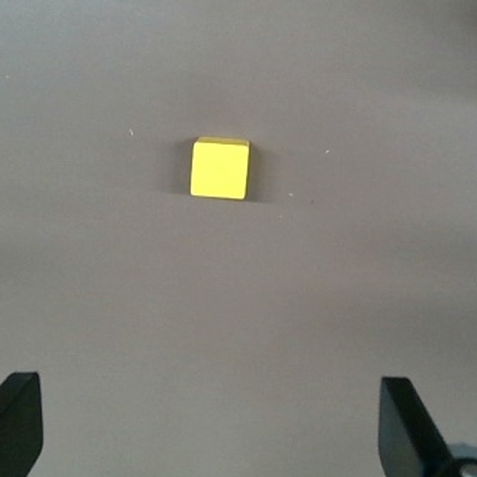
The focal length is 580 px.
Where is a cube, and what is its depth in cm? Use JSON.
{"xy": [218, 167], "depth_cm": 52.1}
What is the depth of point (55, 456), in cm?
62.9
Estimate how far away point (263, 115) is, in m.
0.560
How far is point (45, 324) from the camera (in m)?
0.601
